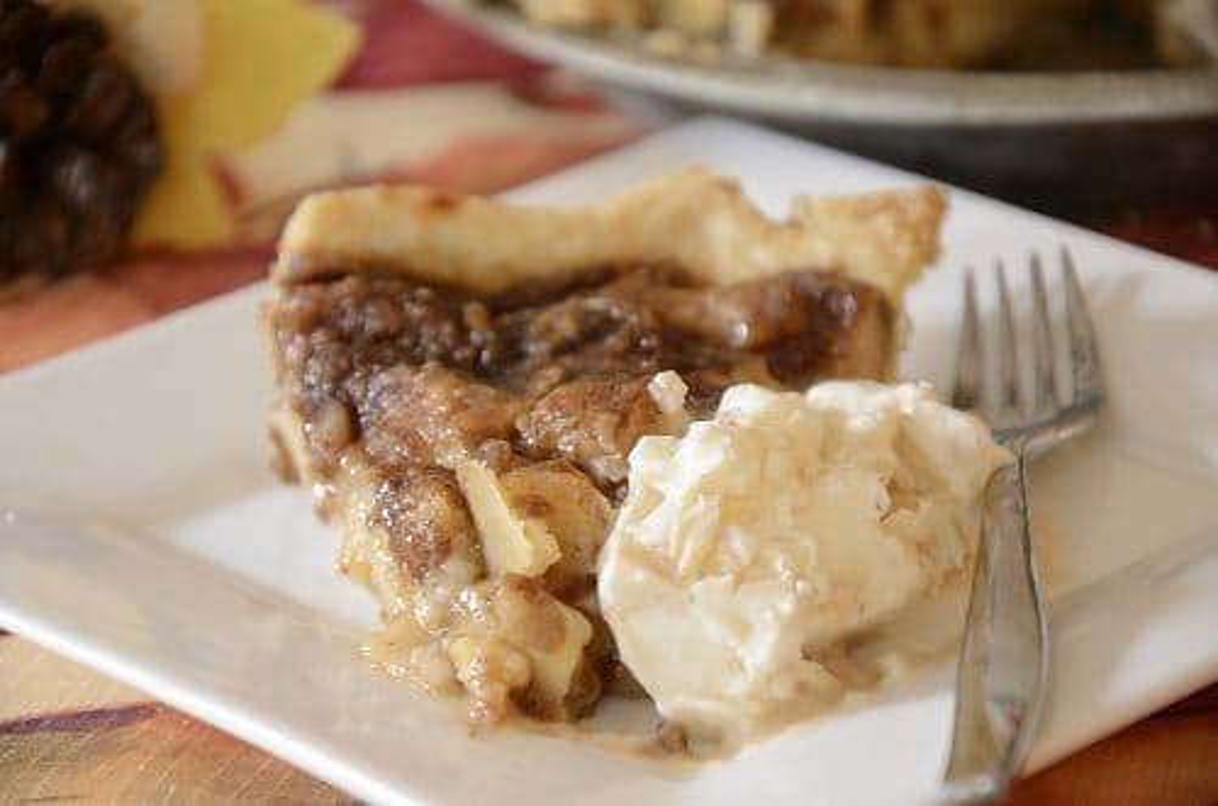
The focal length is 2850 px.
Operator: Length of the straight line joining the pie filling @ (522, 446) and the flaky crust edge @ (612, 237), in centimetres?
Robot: 6.9 centimetres
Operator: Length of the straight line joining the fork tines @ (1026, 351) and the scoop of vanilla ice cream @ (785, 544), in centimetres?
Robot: 10.4 centimetres
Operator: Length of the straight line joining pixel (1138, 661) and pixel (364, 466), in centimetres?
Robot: 12.0 centimetres
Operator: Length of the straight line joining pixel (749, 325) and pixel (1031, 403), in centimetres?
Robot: 5.0 centimetres
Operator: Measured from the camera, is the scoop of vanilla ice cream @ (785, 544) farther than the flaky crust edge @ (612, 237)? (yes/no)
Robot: no
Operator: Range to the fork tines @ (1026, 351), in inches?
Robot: 18.8 inches
